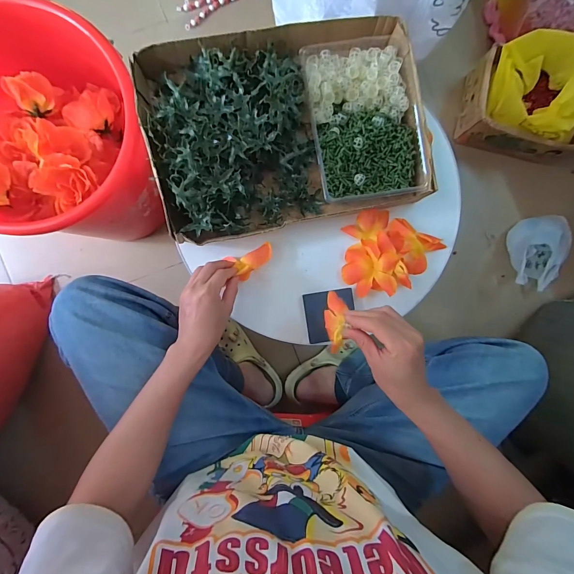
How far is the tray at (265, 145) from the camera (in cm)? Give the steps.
Edge pixels: (148, 151), (420, 97)
Actual size ≈ 41.8 cm
Size in the image = √((420 - 148)² + (151 - 97)²) = 277 px
Focal length ≈ 310 px
Distance from the camera = focal length · actual size / size in the image = 310 · 41.8 / 277 = 46.8 cm
